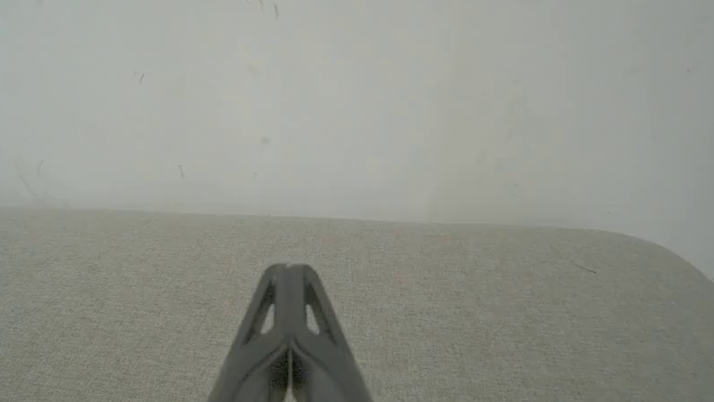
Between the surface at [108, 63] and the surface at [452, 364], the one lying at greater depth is the surface at [108, 63].
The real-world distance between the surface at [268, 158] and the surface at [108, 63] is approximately 23.2 cm.
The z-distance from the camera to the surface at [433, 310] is 32.5 cm.
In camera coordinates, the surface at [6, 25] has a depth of 51.9 cm.
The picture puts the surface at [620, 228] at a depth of 58.7 cm.
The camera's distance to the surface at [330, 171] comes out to 57.9 cm.
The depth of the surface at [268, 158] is 57.7 cm.
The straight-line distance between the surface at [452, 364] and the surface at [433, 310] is 5.3 cm.
